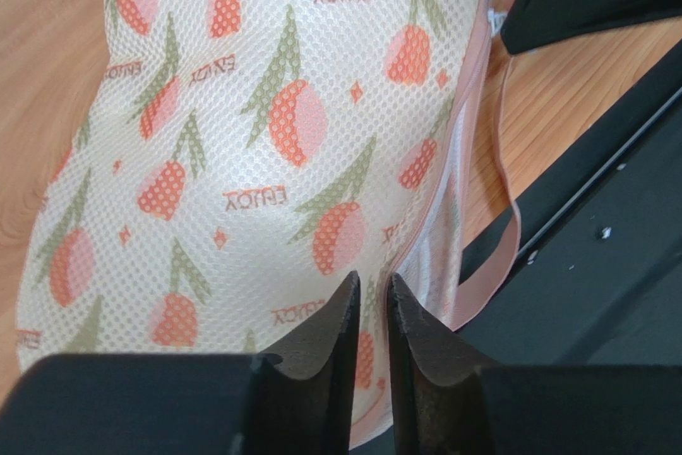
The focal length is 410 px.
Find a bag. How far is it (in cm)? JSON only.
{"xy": [261, 175], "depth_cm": 15.6}
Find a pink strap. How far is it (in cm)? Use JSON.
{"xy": [478, 289], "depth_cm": 21.7}
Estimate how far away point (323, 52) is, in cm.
15.8
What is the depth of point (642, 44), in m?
0.231
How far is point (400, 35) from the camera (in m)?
0.163
